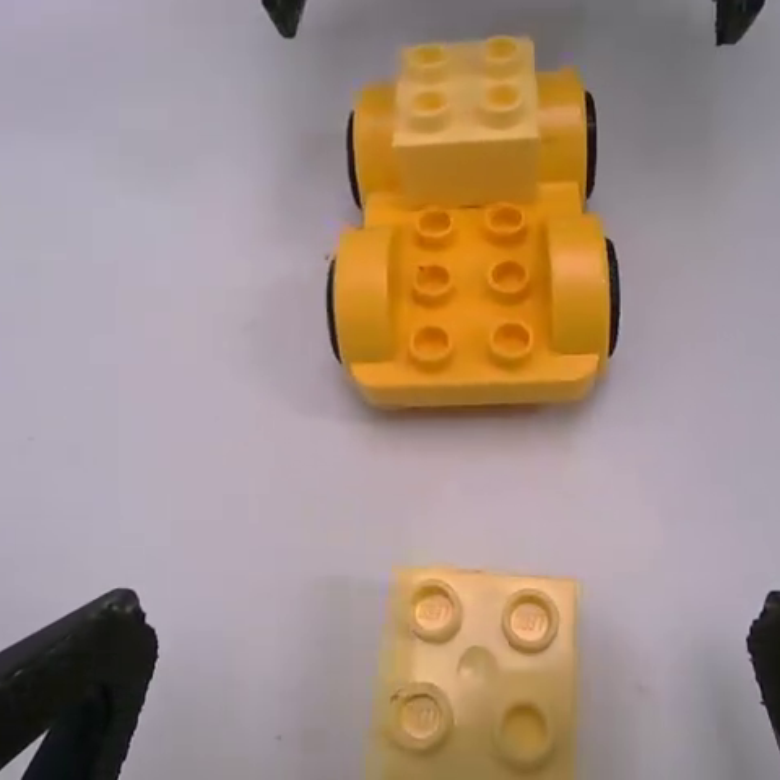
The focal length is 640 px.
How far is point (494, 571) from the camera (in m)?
0.130
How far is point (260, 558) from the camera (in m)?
0.136
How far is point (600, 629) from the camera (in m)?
0.122
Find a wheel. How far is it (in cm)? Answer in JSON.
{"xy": [330, 275], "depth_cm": 13.6}
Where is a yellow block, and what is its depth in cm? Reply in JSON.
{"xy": [468, 307], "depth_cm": 13.6}
